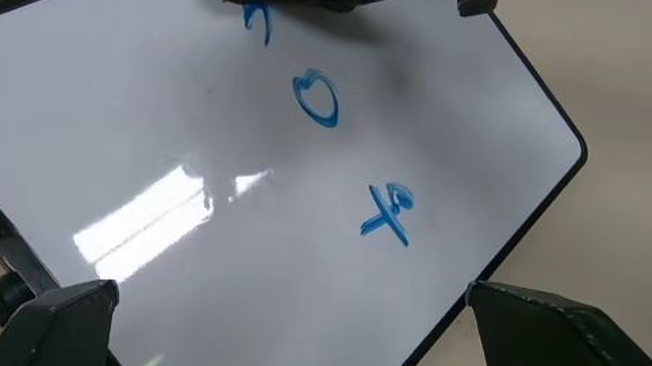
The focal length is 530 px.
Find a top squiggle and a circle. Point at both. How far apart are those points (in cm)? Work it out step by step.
Top squiggle: at (259, 22), depth ≈ 21.4 cm
Circle: at (315, 101), depth ≈ 21.6 cm
Offset across the image ≈ 3.9 cm
Depth offset = 21.6 - 21.4 = 0.2 cm
Total distance = √(offset across the image² + depth offset²) = √(3.9² + 0.2²) = 3.9 cm
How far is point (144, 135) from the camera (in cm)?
17.9
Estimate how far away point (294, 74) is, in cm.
21.5
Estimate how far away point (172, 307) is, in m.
0.17
